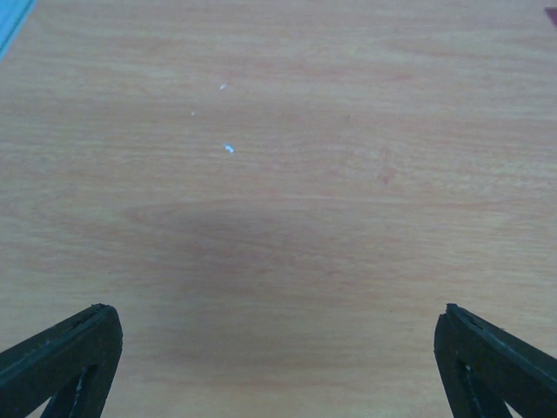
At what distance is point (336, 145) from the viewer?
0.244 metres

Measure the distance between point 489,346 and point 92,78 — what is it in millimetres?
312

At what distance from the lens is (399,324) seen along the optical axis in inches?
7.41

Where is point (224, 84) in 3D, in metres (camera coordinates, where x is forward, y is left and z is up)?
(0.272, 0.041, 0.097)

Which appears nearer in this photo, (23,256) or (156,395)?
(156,395)

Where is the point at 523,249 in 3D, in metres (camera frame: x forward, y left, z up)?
(0.209, -0.153, -0.027)

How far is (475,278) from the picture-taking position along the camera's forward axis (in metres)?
0.200

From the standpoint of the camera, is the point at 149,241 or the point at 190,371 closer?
the point at 190,371

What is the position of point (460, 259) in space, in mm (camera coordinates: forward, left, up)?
(206, -112, -32)

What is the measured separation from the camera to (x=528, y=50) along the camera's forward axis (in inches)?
11.56

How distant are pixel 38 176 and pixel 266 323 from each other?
7.26 inches

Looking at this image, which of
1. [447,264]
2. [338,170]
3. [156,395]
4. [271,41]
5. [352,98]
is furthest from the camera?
[271,41]

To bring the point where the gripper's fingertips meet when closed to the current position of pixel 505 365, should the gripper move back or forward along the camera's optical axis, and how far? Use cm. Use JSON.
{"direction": "back", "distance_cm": 2.9}

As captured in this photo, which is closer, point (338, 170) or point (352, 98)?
point (338, 170)

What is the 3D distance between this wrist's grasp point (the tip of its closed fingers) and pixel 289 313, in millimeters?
99

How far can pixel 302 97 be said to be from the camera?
0.266 metres

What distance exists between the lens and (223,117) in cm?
25.6

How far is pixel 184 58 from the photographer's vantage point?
0.939 ft

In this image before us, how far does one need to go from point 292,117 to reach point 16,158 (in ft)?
0.653

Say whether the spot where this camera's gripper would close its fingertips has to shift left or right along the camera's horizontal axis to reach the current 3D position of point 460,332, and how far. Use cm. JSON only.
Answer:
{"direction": "right", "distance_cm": 4.4}

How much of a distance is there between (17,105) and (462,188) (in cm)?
33.4

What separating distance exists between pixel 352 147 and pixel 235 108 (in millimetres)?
94

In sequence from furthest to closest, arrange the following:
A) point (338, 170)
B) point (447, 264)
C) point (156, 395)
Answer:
1. point (338, 170)
2. point (447, 264)
3. point (156, 395)

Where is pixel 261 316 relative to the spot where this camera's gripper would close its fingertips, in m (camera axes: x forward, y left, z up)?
(0.094, 0.009, -0.027)

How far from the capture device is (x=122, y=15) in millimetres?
313

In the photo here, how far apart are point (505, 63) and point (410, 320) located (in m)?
0.241

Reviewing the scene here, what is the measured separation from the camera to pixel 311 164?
0.777 ft
